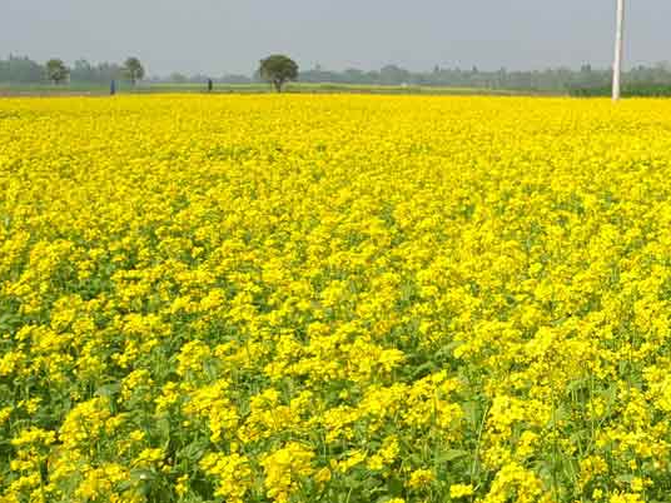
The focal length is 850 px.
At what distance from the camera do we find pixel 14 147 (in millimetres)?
19533

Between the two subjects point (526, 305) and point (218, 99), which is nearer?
point (526, 305)

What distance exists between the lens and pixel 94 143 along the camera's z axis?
67.5 feet

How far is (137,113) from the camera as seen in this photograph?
109 feet

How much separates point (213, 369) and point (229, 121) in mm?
23153

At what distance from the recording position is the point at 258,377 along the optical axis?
5.75m

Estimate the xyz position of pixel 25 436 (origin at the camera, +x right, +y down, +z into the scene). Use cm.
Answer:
(-163, 97, 449)

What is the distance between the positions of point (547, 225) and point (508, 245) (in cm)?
236

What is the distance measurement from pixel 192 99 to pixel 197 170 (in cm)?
2948

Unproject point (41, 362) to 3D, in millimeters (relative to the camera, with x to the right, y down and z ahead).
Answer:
(-2150, 812, 6244)

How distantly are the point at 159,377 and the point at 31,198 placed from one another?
25.5ft

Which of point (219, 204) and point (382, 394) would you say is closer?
point (382, 394)

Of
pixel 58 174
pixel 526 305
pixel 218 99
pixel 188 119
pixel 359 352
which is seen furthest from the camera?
pixel 218 99

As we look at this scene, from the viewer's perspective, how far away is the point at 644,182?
1346cm

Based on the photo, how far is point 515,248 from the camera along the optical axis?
28.9 feet

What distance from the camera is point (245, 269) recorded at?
353 inches

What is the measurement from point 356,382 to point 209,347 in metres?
1.74

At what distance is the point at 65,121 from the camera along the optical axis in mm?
28008

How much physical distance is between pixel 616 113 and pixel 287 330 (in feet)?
89.9

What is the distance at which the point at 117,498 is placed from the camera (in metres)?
3.98

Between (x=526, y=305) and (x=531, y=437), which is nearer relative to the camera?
(x=531, y=437)

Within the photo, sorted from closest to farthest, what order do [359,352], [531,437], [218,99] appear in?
1. [531,437]
2. [359,352]
3. [218,99]

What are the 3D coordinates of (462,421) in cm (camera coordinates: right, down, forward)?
(75, 100, 500)
